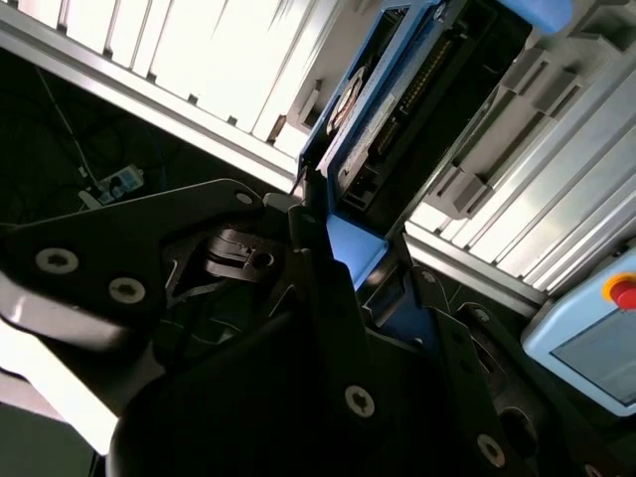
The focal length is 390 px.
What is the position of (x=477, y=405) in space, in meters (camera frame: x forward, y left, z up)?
(0.075, -0.031, -0.033)

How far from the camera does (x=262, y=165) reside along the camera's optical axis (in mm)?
389

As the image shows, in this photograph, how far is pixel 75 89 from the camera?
1.153 metres

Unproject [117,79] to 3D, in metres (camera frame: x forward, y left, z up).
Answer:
(0.350, 0.179, 0.142)

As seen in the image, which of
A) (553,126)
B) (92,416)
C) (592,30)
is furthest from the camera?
(553,126)

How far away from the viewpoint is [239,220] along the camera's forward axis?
10.4 cm

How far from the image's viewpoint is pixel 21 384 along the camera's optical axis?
0.073m

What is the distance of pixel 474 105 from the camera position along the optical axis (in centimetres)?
11.6

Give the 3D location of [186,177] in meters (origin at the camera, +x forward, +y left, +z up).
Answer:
(1.282, 0.425, 0.193)

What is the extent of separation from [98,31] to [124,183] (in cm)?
104.8

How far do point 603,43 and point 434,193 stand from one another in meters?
0.164

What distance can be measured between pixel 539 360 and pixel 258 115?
421mm

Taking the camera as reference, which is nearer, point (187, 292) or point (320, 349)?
point (320, 349)

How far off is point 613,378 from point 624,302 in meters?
0.152

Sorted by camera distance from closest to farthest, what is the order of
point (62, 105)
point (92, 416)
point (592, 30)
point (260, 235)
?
point (92, 416), point (260, 235), point (592, 30), point (62, 105)

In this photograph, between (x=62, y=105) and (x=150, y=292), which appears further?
(x=62, y=105)

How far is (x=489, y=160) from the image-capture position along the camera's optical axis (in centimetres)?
36.9

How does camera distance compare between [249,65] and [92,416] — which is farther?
[249,65]

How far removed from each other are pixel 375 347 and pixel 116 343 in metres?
0.051

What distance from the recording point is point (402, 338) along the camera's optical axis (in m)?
0.105

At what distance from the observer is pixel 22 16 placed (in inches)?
12.87

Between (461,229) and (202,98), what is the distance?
0.955 feet

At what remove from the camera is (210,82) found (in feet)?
1.150
